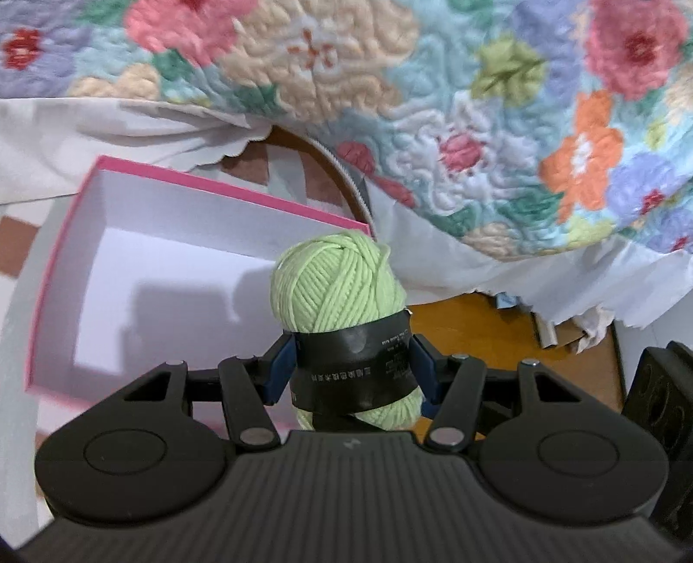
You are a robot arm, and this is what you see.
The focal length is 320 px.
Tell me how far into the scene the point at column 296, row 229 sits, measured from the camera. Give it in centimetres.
32.9
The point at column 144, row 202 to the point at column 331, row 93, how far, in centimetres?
19.9
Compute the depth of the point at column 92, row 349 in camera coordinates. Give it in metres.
0.221
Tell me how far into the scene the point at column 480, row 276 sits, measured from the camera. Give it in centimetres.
40.7
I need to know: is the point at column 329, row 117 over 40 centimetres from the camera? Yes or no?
no
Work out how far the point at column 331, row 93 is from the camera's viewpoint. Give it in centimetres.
24.5
